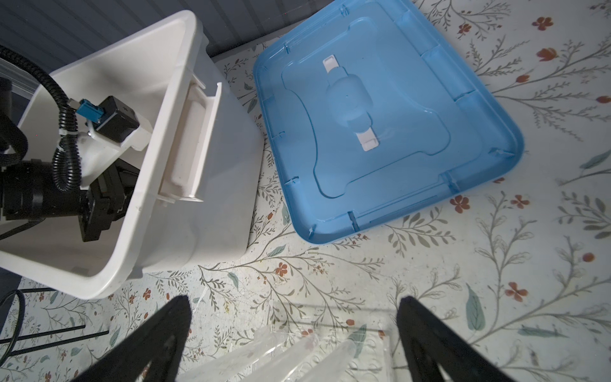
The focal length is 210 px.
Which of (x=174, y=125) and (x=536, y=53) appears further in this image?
(x=536, y=53)

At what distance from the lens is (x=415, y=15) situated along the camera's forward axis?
0.932 ft

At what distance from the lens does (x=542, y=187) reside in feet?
0.643

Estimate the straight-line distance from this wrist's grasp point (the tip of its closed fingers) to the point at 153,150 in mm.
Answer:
139

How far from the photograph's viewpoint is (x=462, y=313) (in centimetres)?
19.2

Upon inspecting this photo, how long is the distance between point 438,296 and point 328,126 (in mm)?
218

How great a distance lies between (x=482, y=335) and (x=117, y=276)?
285 mm

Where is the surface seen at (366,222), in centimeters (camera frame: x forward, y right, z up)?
(24.1, 8.1, -3.9)

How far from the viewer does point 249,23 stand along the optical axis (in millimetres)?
433

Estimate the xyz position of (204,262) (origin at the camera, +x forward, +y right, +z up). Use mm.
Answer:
(229, -96, -77)

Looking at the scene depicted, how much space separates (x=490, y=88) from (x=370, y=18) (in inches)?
7.56

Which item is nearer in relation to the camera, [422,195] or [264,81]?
[422,195]

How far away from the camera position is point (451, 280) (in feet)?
0.663

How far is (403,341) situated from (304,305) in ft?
0.568

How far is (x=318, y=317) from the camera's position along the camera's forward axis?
0.238 meters

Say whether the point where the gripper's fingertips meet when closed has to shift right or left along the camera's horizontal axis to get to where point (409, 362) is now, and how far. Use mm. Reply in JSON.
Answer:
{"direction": "right", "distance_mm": 48}

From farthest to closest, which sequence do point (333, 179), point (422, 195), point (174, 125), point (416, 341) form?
point (333, 179)
point (422, 195)
point (174, 125)
point (416, 341)

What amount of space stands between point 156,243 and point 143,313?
0.267 m

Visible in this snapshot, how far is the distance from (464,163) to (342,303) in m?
0.188

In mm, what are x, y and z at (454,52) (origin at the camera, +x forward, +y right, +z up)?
(245, 185, 143)

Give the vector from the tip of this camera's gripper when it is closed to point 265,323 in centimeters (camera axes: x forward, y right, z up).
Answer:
(16.5, -3.3, -10.6)

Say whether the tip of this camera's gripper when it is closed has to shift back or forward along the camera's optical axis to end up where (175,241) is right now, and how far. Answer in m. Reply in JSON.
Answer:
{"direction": "forward", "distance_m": 0.086}

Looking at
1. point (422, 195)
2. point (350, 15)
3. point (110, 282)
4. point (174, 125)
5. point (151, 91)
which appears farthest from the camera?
point (350, 15)

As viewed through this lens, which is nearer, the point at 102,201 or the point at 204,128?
the point at 204,128

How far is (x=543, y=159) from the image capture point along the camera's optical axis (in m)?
0.201

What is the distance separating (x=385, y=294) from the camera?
0.220 metres

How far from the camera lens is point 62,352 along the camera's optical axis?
385 millimetres
